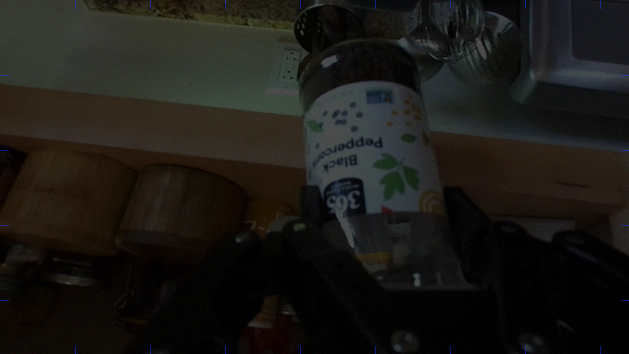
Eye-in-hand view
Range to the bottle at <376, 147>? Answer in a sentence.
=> The bottle at <376, 147> has a depth from the camera of 14.8 cm.
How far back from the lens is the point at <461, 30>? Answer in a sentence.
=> The distance between the lens and the point at <461, 30> is 49.8 cm.
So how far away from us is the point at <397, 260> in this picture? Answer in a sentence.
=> In this image, the depth of the point at <397, 260> is roughly 13.4 cm.
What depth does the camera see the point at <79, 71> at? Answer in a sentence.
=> Along the camera's viewing axis, the point at <79, 71> is 65.9 cm out.
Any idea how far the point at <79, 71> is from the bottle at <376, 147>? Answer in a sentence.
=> The vector from the point at <79, 71> to the bottle at <376, 147> has a length of 71.1 cm.
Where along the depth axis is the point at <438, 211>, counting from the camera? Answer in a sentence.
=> From where the picture was taken, the point at <438, 211> is about 14.7 cm away.
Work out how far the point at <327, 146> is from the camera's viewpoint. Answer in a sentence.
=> The point at <327, 146> appears at a camera distance of 15.8 cm.
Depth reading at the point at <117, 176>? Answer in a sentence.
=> The point at <117, 176> sits 29.6 cm from the camera.
